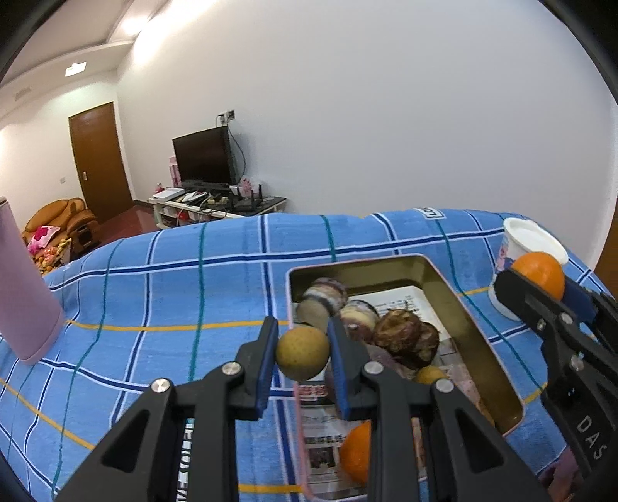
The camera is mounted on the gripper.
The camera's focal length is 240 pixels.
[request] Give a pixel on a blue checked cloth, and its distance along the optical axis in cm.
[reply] (x=174, y=278), 26.1 centimeters
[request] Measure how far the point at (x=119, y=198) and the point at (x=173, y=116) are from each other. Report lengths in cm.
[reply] 230.6 centimeters.
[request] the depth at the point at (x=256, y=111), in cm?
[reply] 132.4 centimeters.
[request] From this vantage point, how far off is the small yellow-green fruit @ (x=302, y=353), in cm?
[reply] 9.8 centimeters.
